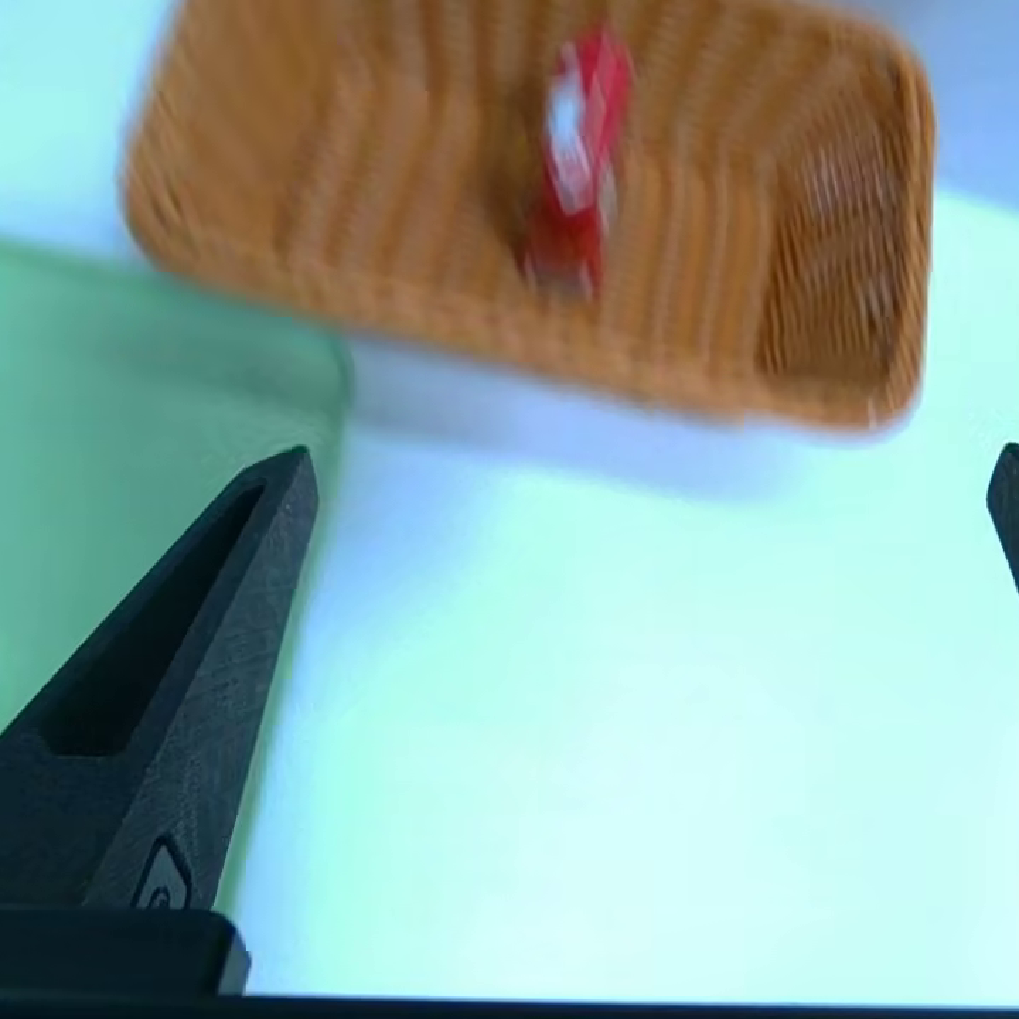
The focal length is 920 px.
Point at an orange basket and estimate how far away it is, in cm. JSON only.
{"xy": [327, 174], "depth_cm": 41.0}
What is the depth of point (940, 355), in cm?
47.3
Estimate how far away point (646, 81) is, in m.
0.422
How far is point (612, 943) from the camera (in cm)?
35.6
